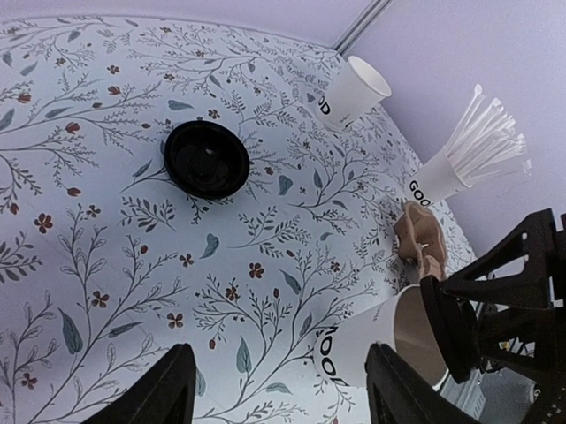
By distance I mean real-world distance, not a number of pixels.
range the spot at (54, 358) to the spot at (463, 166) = 57 cm
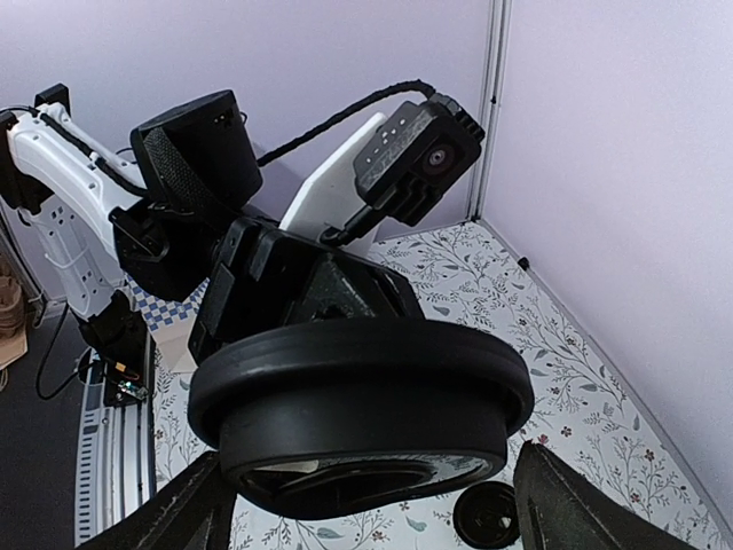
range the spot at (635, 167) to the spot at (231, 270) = 56 cm
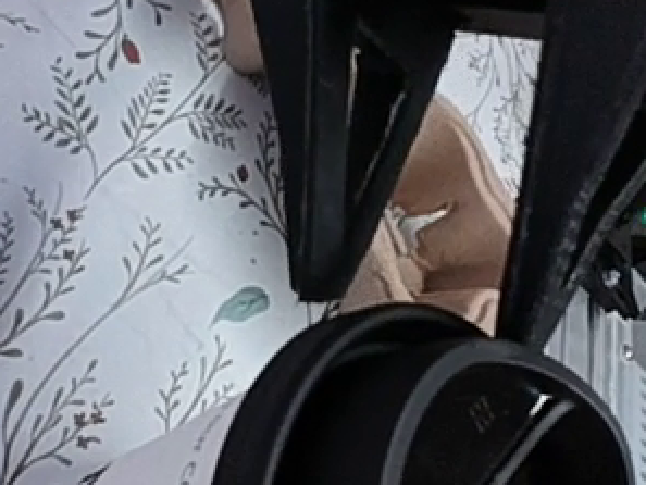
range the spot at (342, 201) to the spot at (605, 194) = 5 cm
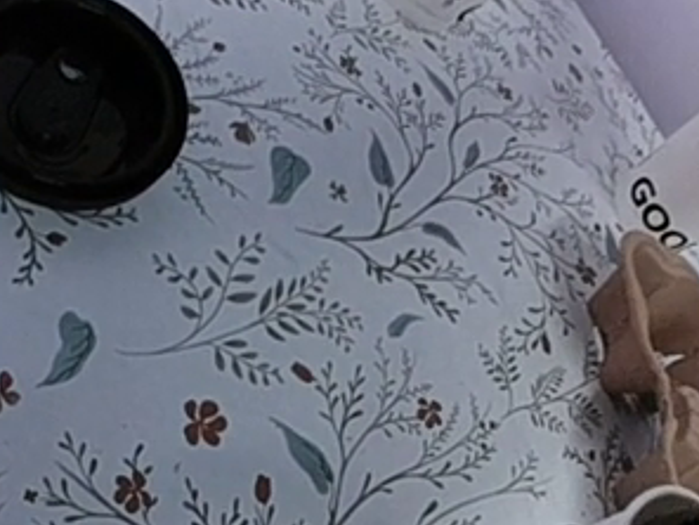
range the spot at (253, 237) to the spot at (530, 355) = 16 cm
